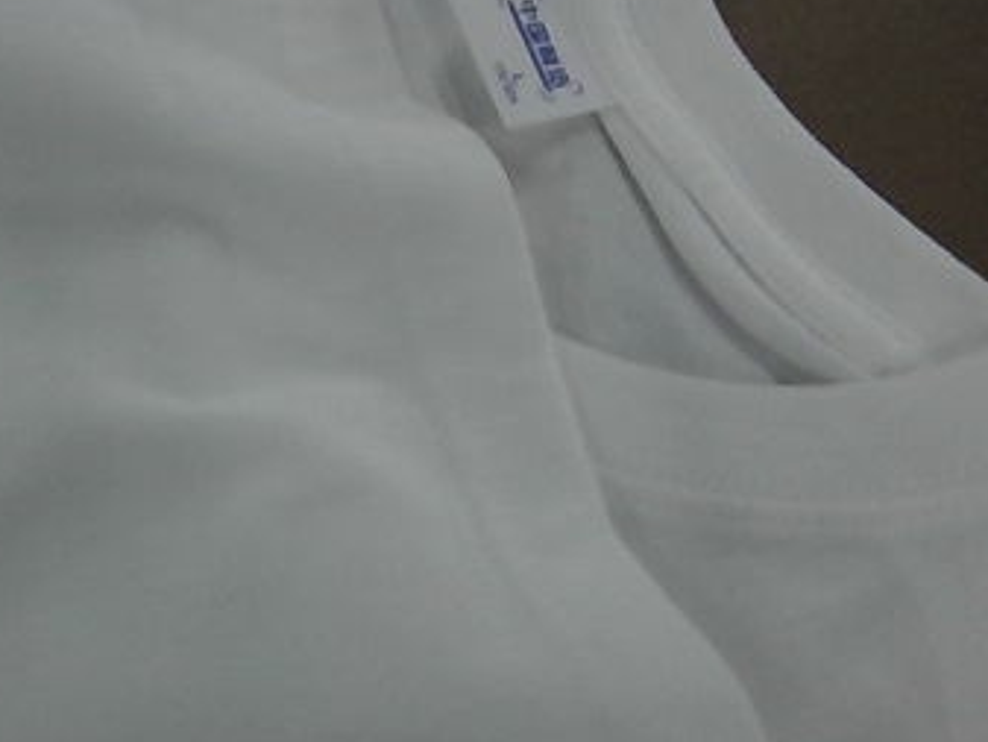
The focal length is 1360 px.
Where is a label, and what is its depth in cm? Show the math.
Pixel: (532, 54)
Endpoints: (480, 67), (567, 33)
Span in pixels = sqrt((567 - 480)^2 + (67 - 33)^2) = 93 px
Real span: about 1.8 cm
Distance = focal length * real span / span in pixels = 1360 * 1.8 / 93 = 26.3 cm
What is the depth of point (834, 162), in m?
0.25
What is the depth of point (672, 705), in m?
0.20
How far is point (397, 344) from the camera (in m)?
0.24
